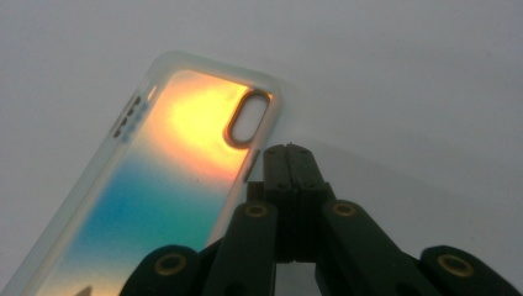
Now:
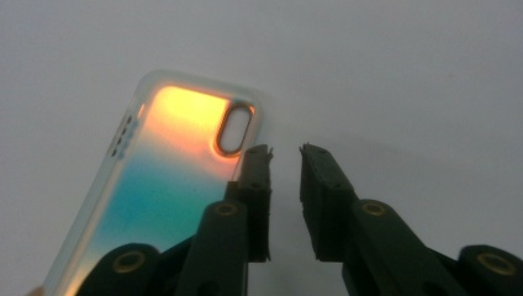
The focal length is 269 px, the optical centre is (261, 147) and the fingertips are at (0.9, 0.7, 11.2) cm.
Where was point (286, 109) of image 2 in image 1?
[307, 97]
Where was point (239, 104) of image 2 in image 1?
[257, 91]
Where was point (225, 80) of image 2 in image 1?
[241, 66]
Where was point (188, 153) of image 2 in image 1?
[195, 142]
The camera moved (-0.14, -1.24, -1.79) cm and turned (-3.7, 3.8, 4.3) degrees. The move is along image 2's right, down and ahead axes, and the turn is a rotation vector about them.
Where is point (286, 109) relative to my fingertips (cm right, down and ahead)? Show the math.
Same point in image 1: (307, 97)
Lens distortion: small
Corrected for the turn = (307, 97) rotated by (3.7, -3.8, -4.3) degrees = (285, 77)
Disparity in y = 77 - 109 = -32 px
Pixels from centre = 77 - 147 = -70 px
Depth = (focal length * move down - pixels from centre * move ahead) / disparity = (269 * (-1.24) - (-70) * (-1.79)) / (-32) = (-333.56 - 125.3) / (-32) = -458.86 / (-32) = 14.3 cm
Right of the camera = (x - centre x) * depth / focal length = (286 - 261) * 14.3 / 269 = 1.3 cm
Down from the camera = (y - centre y) * depth / focal length = (109 - 147) * 14.3 / 269 = -2.0 cm
Offset = (right, down, depth) - fingertips = (1.3, -2.0, 14.3) - (0.9, 0.7, 11.2) = (0.4, -2.7, 3.1) cm
Would the fingertips close on that exact spot? no
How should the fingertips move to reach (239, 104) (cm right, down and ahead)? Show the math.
Same point in image 1: (257, 91)
Lens distortion: small
Corrected for the turn = (257, 91) rotated by (3.7, -3.8, -4.3) degrees = (234, 74)
Disparity in y = 74 - 104 = -30 px
Pixels from centre = 74 - 147 = -73 px
Depth = (focal length * move down - pixels from centre * move ahead) / disparity = (269 * (-1.24) - (-73) * (-1.79)) / (-30) = (-333.56 - 130.67) / (-30) = -464.23 / (-30) = 15.5 cm
Right of the camera = (x - centre x) * depth / focal length = (239 - 261) * 15.5 / 269 = -1.3 cm
Down from the camera = (y - centre y) * depth / focal length = (104 - 147) * 15.5 / 269 = -2.5 cm
Offset = (right, down, depth) - fingertips = (-1.3, -2.5, 15.5) - (0.9, 0.7, 11.2) = (-2.2, -3.2, 4.3) cm
Would the fingertips close on that exact spot? no
